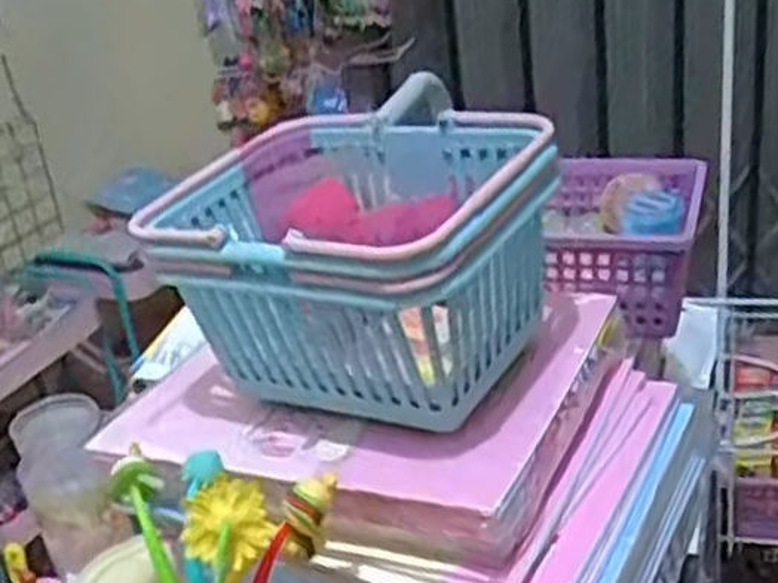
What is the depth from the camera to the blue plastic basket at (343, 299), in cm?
47.0
